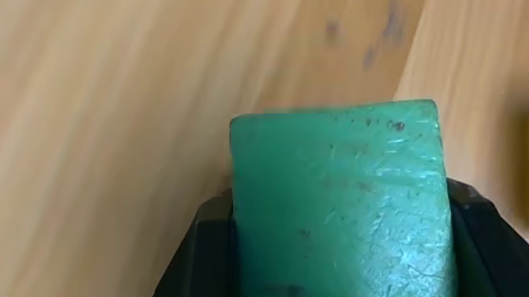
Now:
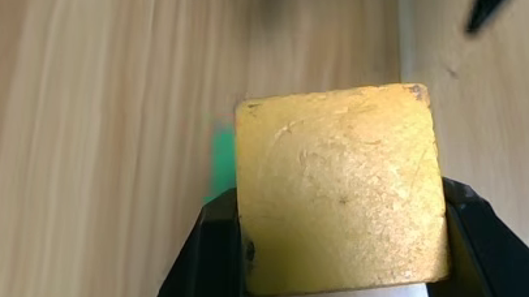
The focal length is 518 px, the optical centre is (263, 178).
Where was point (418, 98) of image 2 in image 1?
moved
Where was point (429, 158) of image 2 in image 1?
moved
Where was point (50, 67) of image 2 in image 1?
out of view
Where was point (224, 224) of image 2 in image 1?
on the gripper
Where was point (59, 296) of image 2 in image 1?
out of view
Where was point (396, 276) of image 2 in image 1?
moved
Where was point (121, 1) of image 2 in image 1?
out of view
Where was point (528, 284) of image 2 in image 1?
on the gripper
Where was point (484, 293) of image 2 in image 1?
on the gripper
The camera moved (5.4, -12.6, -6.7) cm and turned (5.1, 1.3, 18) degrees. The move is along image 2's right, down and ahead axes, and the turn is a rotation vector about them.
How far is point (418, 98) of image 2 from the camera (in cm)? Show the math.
Match in image 1: it moved, so can't triangulate
Depth by eye ~ 10.5 cm
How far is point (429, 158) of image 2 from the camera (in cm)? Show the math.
Match in image 1: it moved, so can't triangulate
Depth by eye ~ 10.3 cm
